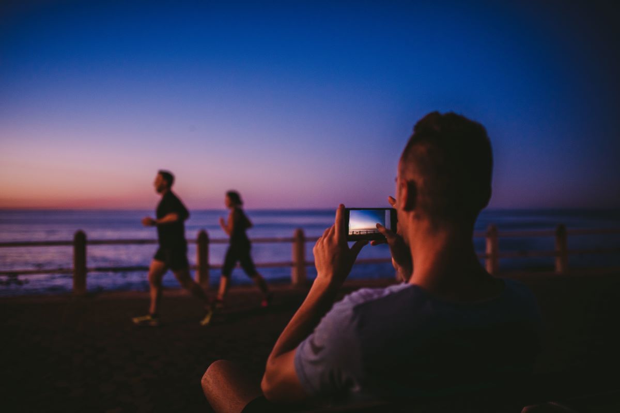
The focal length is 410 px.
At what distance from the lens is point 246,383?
1.77 meters

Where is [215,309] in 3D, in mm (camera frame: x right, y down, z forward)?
(-1627, 1768, 6957)

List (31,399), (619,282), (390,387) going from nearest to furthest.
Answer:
(390,387) < (31,399) < (619,282)

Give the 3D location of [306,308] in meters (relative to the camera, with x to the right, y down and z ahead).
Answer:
(-0.01, 0.30, 1.20)

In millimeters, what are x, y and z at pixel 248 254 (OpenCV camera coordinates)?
(-1165, 911, 7648)

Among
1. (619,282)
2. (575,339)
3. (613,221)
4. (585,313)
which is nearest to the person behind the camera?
(575,339)

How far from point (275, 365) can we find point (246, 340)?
16.3 feet

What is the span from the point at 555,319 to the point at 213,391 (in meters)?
6.90

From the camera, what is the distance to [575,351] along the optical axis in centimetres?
516

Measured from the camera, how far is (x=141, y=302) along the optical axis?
841 centimetres

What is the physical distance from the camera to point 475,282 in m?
1.10

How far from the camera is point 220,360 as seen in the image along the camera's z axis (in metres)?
1.94

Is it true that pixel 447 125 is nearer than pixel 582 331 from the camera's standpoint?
Yes

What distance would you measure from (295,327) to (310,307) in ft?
0.24

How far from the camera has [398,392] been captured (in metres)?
1.01

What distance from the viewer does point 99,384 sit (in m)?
4.21

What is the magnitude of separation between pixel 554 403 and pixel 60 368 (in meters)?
5.12

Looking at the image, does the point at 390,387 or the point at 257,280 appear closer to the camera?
the point at 390,387

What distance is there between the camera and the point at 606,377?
1.05 m

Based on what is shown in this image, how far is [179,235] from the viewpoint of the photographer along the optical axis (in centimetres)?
638

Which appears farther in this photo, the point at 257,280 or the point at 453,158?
the point at 257,280

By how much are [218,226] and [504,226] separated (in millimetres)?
47769

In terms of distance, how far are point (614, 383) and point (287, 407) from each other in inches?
35.4
